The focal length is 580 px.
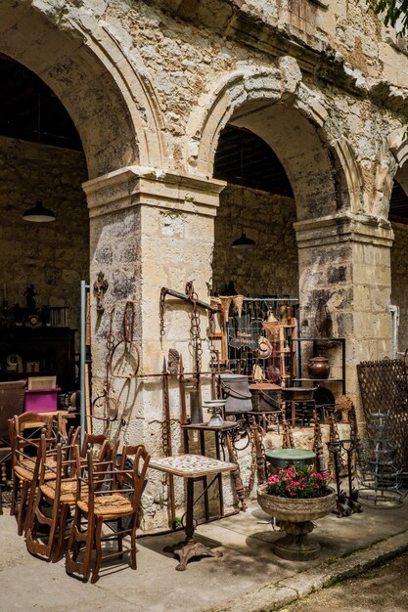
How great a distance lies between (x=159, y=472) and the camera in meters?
4.56

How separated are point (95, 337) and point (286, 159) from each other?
11.0ft

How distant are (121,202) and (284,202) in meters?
7.86

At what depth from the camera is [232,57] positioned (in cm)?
543

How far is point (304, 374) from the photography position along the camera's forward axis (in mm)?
6949

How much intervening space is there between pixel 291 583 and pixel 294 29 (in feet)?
17.1

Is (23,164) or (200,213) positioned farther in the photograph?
(23,164)

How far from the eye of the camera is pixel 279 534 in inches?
175

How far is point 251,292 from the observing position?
1127 cm

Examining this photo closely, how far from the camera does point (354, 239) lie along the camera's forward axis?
261 inches

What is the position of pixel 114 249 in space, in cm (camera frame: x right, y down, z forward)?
(-75, -48, 488)

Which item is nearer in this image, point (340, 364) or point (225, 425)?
point (225, 425)

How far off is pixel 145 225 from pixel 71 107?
1.31 metres

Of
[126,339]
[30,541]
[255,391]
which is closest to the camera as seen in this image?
[30,541]

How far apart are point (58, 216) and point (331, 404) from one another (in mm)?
4903

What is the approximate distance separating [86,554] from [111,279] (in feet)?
7.43

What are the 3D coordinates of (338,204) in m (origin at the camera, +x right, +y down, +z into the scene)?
(1.57, -1.18, 6.75)

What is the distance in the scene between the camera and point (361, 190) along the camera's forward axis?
6.74 m

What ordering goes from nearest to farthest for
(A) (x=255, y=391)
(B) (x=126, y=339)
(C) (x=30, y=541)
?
1. (C) (x=30, y=541)
2. (B) (x=126, y=339)
3. (A) (x=255, y=391)

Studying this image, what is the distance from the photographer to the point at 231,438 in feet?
17.1

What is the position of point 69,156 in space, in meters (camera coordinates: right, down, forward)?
(-2.06, -2.30, 8.88)

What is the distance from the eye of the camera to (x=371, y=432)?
6477 mm
